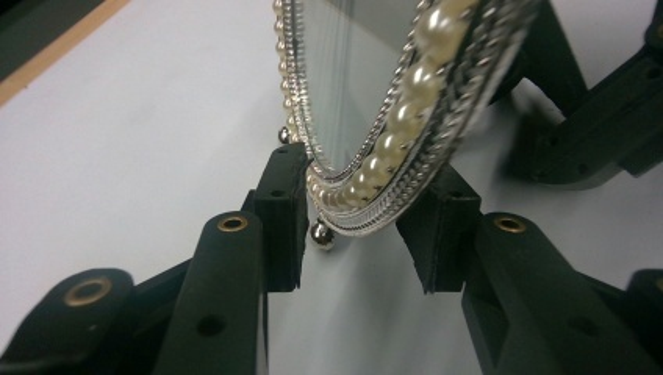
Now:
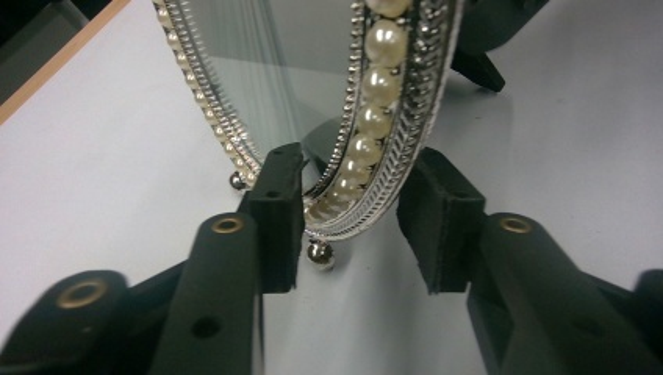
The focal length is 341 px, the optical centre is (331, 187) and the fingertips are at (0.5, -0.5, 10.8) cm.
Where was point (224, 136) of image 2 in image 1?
[287, 91]
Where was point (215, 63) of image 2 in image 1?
[305, 19]
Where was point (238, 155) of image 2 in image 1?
[292, 114]
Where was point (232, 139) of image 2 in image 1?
[292, 97]
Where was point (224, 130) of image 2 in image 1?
[289, 86]
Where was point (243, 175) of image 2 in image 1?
[290, 134]
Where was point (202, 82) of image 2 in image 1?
[287, 33]
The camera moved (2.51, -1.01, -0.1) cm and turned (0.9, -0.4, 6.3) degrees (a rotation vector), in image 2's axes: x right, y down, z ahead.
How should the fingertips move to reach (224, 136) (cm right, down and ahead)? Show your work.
Same point in image 1: (287, 91)
Lens distortion: small
Corrected for the turn = (287, 91) rotated by (-0.9, 0.4, -6.3) degrees = (280, 102)
Parallax in x = 280 − 224 = 56 px
Pixels from centre = 280 − 331 = -51 px
Depth = (focal length × move right − pixels from centre × move ahead) / parallax = (341 × 2.51 − (-51) × (-0.1)) / 56 = (855.91 − 5.1) / 56 = 850.81 / 56 = 15.2 cm
Right of the camera = (x − centre x) × depth / focal length = (224 − 331) × 15.2 / 341 = -4.8 cm
Down from the camera = (y − centre y) × depth / focal length = (136 − 187) × 15.2 / 341 = -2.3 cm
Offset = (right, down, depth) − fingertips = (-4.8, -2.3, 15.2) − (0.5, -0.5, 10.8) = (-5.3, -1.8, 4.4) cm
If I closed now, would that point be between the fingertips? no
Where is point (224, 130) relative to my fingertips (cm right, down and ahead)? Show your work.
Same point in image 1: (289, 86)
Lens distortion: small
Corrected for the turn = (289, 86) rotated by (-0.9, 0.4, -6.3) degrees = (281, 97)
Parallax in x = 281 − 224 = 57 px
Pixels from centre = 281 − 331 = -50 px
Depth = (focal length × move right − pixels from centre × move ahead) / parallax = (341 × 2.51 − (-50) × (-0.1)) / 57 = (855.91 − 5) / 57 = 850.91 / 57 = 14.9 cm
Right of the camera = (x − centre x) × depth / focal length = (224 − 331) × 14.9 / 341 = -4.7 cm
Down from the camera = (y − centre y) × depth / focal length = (130 − 187) × 14.9 / 341 = -2.5 cm
Offset = (right, down, depth) − fingertips = (-4.7, -2.5, 14.9) − (0.5, -0.5, 10.8) = (-5.2, -2.0, 4.1) cm
If I closed now, would that point be between the fingertips? no
